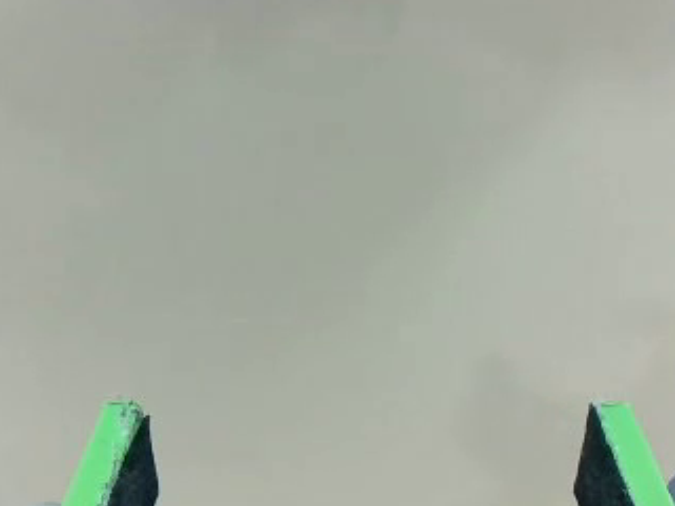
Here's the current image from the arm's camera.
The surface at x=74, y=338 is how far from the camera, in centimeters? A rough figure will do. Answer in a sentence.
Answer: The camera's distance to the surface at x=74, y=338 comes out to 41cm.
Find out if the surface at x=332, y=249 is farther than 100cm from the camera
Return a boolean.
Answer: False
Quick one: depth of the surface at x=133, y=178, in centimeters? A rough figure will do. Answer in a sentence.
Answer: The distance from the camera to the surface at x=133, y=178 is 43cm.
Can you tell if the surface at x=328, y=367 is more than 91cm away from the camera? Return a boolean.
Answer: False
